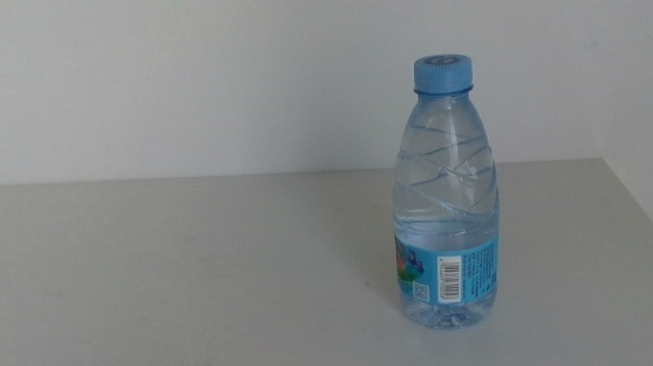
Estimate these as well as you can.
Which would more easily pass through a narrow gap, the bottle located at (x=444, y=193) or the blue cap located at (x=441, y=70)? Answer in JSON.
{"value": "the blue cap"}
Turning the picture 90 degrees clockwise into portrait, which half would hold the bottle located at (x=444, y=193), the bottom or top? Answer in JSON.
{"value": "bottom"}
